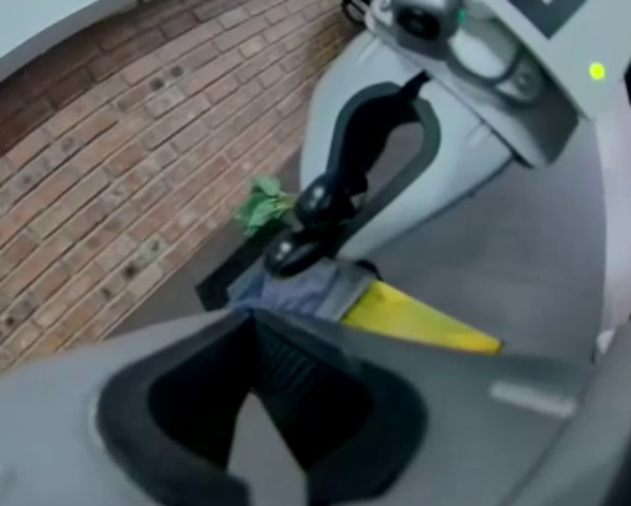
farther from lens, the surface at (459, 302) or the surface at (280, 74): The surface at (280, 74)
farther from lens, the surface at (56, 54) or the surface at (65, 340): The surface at (65, 340)
farther from lens, the surface at (205, 167) or the surface at (13, 24): The surface at (205, 167)
the surface at (172, 295) distance to camera: 64.8 centimeters
3D dist the surface at (280, 74) to the surface at (56, 54): 72.4 centimeters
